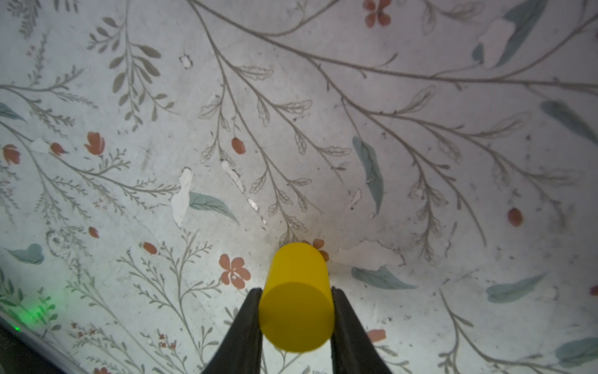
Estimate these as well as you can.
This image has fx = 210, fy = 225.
the spot at pixel (362, 226) distance from viewpoint: 102 millimetres
distance from camera to the spot at pixel (389, 162): 95 millimetres
3D distance between the spot at pixel (89, 159) and the spot at pixel (362, 226): 150 millimetres
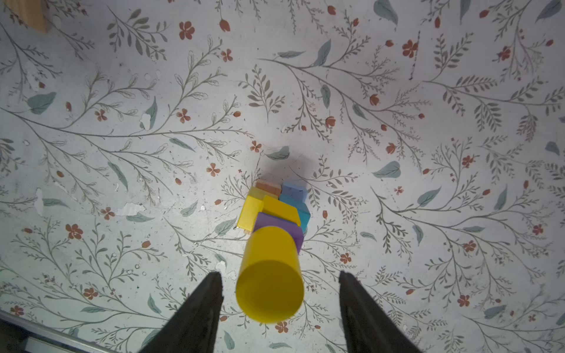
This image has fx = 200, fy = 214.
the spot at pixel (413, 303) distance from viewpoint: 267 millimetres
distance from camera to the spot at pixel (320, 61): 211 millimetres
3D distance between the spot at pixel (320, 61) and the spot at pixel (223, 318): 318 millimetres
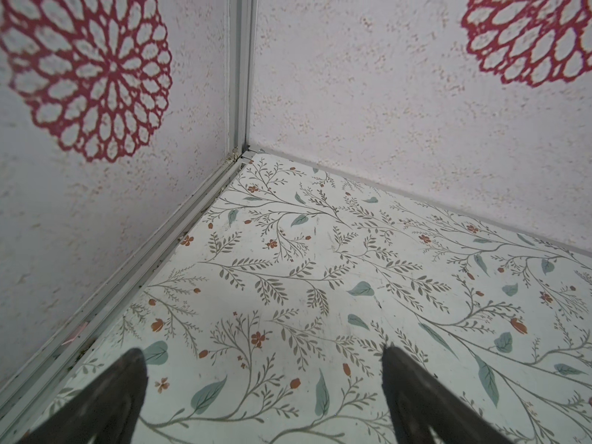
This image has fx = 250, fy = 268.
the spot at pixel (546, 225) distance from viewpoint: 459 millimetres
distance from camera to the spot at pixel (102, 335): 210 millimetres
3D distance between the spot at pixel (17, 417) and the spot at pixel (133, 333): 90 millimetres
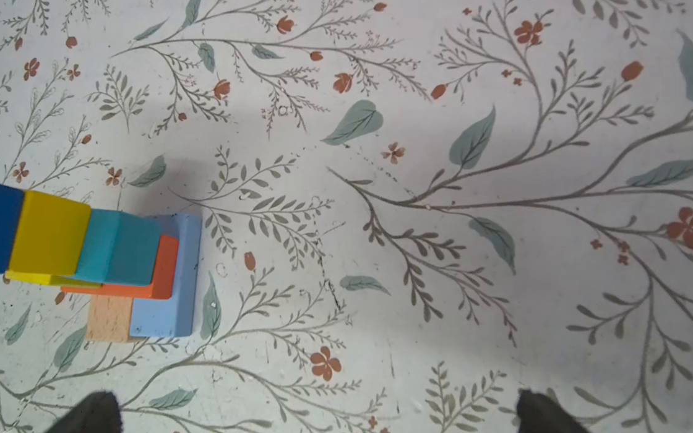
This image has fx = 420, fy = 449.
the spot at pixel (348, 125) distance from viewpoint: 223 millimetres
distance from camera to the spot at pixel (130, 344): 230 millimetres
3D distance between the spot at pixel (348, 125) and the spot at pixel (400, 46): 51 millimetres
